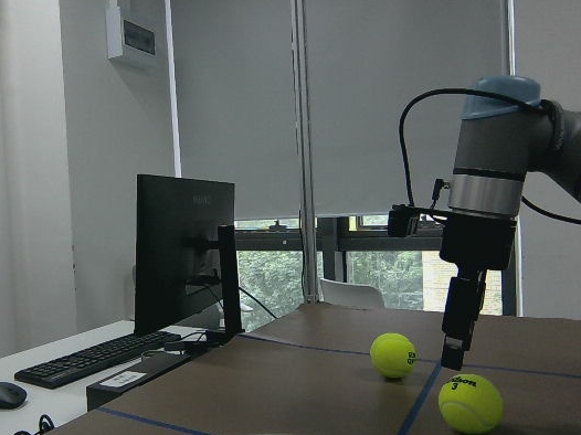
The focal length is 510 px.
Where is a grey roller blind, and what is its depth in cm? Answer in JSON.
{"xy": [398, 30], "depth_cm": 240.1}
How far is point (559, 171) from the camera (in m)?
0.558
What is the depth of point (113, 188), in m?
2.512
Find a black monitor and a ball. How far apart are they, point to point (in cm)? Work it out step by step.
Black monitor: at (187, 254), depth ~ 116.3 cm
Ball: at (468, 400), depth ~ 58.1 cm
Offset in the image plane ~ 39.0 cm
Depth offset = 116.3 - 58.1 = 58.2 cm
Total distance = sqrt(offset in the image plane**2 + depth offset**2) = sqrt(39.0**2 + 58.2**2) = 70.1 cm
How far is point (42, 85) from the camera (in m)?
2.296
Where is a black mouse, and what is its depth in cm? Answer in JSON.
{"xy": [0, 394], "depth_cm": 102.1}
